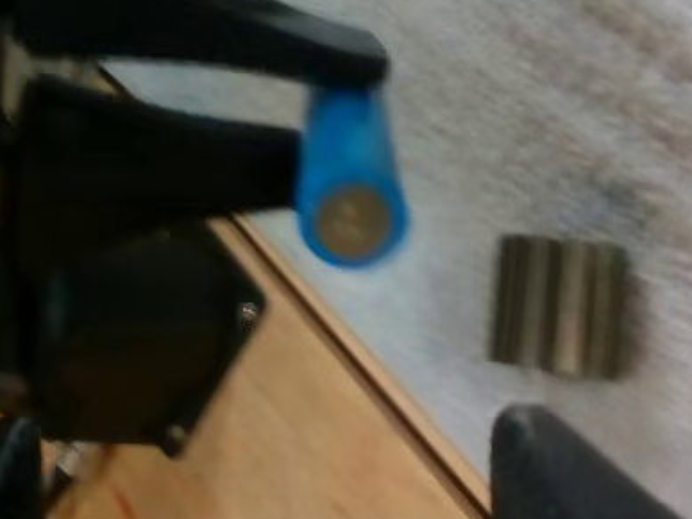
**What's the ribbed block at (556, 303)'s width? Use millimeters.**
It's about 43 millimeters across.

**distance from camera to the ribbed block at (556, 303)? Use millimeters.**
Depth: 330 millimeters.

